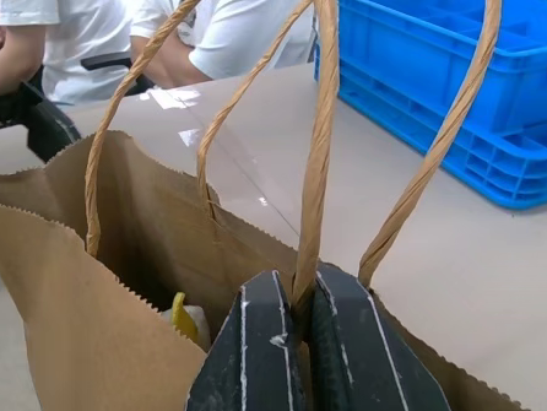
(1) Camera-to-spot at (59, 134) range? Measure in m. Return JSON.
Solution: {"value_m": 0.272}
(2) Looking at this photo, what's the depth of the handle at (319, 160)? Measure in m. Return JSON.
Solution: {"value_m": 0.084}
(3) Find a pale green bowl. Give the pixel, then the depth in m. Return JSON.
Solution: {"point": null, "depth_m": null}
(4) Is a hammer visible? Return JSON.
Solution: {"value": false}
